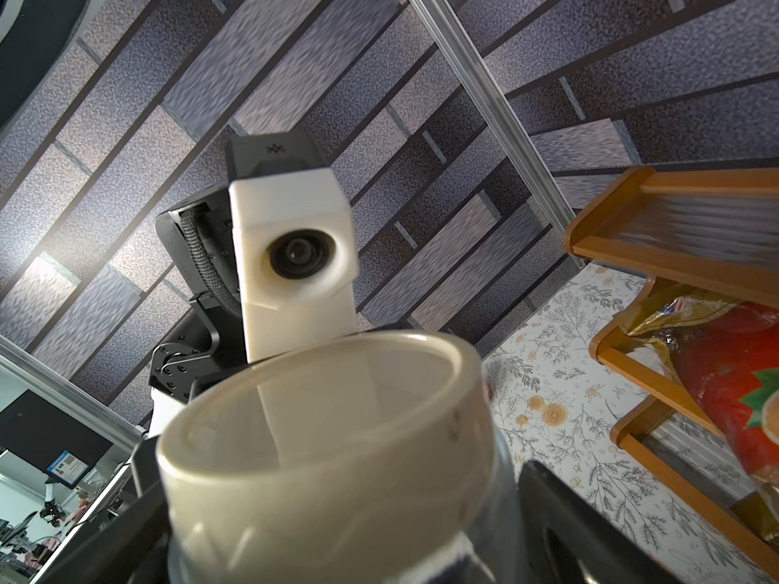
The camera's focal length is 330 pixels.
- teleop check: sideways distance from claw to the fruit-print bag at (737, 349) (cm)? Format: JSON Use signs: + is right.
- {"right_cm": 31.1}
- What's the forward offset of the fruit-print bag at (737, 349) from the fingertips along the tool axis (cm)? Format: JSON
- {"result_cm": 16.0}
